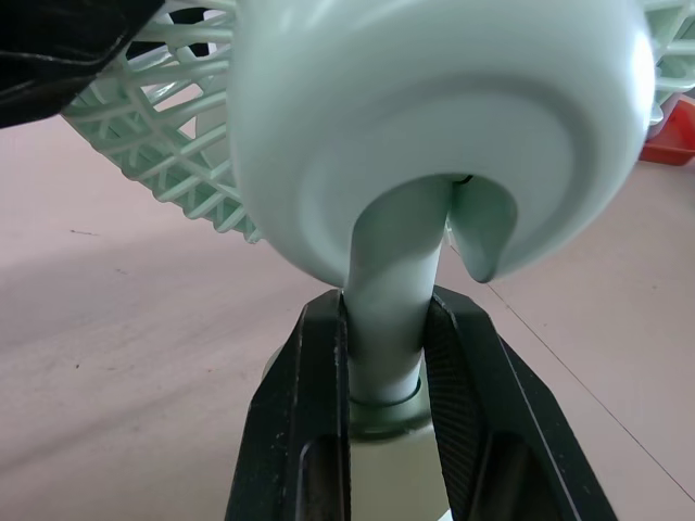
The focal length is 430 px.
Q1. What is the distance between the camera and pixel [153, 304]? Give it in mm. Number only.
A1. 261

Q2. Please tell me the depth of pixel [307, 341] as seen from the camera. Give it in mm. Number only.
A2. 69

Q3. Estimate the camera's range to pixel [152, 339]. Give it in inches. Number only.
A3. 9.5

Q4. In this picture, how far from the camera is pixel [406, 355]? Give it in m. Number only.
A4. 0.087

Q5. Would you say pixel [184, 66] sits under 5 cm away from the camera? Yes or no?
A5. No

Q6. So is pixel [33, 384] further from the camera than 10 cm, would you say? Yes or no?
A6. Yes

